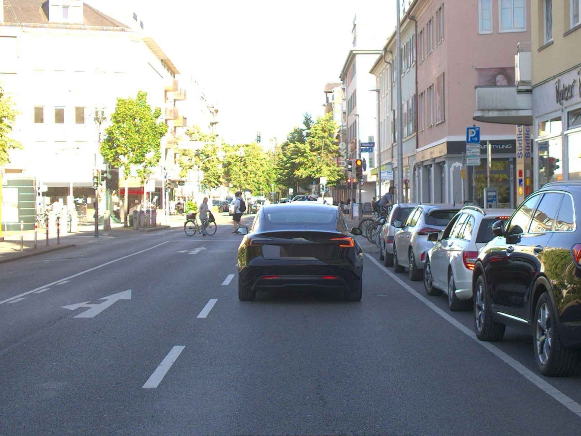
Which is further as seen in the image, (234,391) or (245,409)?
(234,391)

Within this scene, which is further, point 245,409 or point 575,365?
point 575,365

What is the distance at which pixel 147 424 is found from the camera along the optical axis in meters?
8.52

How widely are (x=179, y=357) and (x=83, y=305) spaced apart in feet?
20.5

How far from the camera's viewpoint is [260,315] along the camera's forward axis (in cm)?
1646

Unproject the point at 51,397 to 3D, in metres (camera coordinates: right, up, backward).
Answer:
(-1.84, -1.37, -9.56)

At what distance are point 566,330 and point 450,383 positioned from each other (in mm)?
1081

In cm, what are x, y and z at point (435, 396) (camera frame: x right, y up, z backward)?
(113, -138, -971)

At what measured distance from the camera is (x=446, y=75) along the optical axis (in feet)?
189

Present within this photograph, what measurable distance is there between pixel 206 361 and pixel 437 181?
5173 cm

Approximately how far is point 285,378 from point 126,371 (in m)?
1.55

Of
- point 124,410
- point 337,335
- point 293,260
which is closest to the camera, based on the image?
point 124,410

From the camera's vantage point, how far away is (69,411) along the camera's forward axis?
8.88m

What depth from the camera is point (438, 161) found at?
60763 millimetres

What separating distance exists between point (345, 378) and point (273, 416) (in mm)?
1889

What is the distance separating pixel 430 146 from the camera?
6454 cm

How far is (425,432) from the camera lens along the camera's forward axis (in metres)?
8.22

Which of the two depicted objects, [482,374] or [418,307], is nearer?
[482,374]

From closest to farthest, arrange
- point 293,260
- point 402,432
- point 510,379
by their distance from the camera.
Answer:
point 402,432, point 510,379, point 293,260

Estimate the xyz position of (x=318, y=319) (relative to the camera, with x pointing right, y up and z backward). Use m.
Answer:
(0.36, -1.30, -16.05)

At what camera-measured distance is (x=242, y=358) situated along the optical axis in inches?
481

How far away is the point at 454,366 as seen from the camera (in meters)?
11.6

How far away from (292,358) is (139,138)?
195 ft
